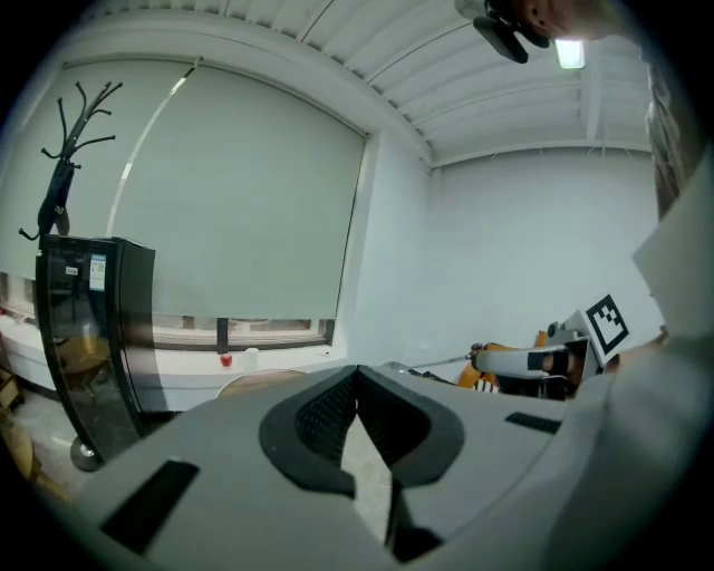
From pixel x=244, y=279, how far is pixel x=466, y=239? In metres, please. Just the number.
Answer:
2.14
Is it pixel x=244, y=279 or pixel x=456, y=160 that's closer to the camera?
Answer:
pixel x=244, y=279
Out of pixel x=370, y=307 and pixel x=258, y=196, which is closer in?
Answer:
pixel x=258, y=196
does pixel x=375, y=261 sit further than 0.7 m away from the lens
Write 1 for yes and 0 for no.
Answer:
1
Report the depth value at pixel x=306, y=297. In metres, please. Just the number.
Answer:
1.29
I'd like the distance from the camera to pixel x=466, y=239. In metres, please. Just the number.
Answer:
1.67
